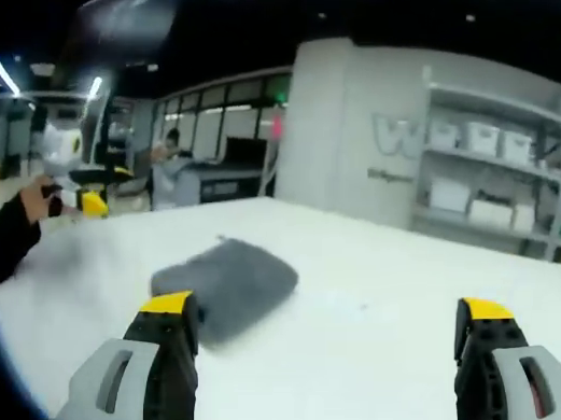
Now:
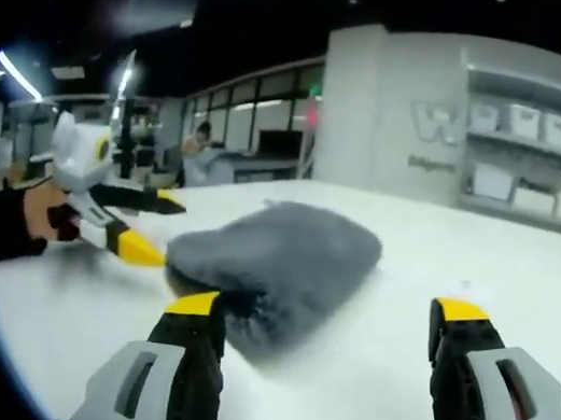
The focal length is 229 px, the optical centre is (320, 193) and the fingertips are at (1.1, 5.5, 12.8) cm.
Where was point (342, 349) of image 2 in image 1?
[262, 360]
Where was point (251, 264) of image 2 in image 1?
[203, 291]
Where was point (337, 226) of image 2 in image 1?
[266, 262]
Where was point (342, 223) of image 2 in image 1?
[268, 260]
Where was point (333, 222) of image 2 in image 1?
[264, 259]
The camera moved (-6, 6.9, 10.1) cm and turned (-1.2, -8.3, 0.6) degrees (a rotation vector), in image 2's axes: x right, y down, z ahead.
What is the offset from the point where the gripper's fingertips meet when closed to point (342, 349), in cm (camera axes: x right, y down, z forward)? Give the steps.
In image 1: (262, 360)
Lens distortion: too large to triangulate
Estimated depth ≈ 14.3 cm
Right of the camera ≈ 1.7 cm
Down from the camera ≈ 11.8 cm
From the fingertips = (right, down, depth) − fingertips = (1.7, 11.8, 14.3) − (1.1, 5.5, 12.8) = (0.6, 6.3, 1.5) cm
Between the fingers? no
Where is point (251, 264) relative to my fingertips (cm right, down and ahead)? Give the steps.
In image 1: (203, 291)
Lens distortion: too large to triangulate
Estimated depth ≈ 16.8 cm
Right of the camera ≈ -5.4 cm
Down from the camera ≈ 5.6 cm
From the fingertips = (right, down, depth) − fingertips = (-5.4, 5.6, 16.8) − (1.1, 5.5, 12.8) = (-6.5, 0.1, 4.0) cm
Between the fingers? no
